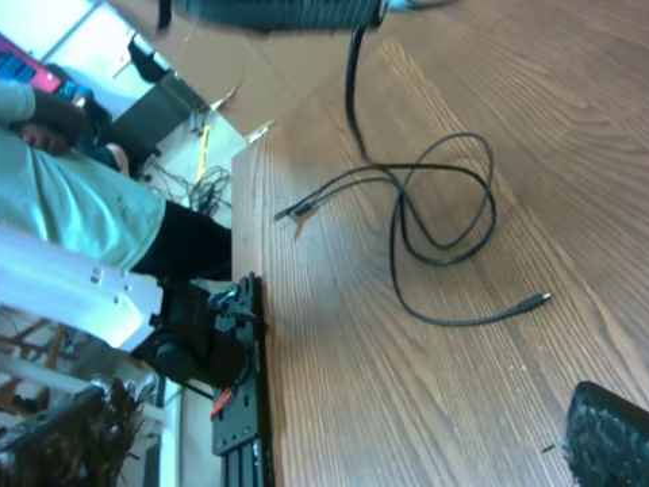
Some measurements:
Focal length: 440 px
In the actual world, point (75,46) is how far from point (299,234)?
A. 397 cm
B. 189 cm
A
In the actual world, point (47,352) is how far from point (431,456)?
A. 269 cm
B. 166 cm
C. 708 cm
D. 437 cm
A
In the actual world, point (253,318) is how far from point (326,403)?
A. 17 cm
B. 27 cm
A
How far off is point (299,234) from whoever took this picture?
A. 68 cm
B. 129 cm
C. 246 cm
A
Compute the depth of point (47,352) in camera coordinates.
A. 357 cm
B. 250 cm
B
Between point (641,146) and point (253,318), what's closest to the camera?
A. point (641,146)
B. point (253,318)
A
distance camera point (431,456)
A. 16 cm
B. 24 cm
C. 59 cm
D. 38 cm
D
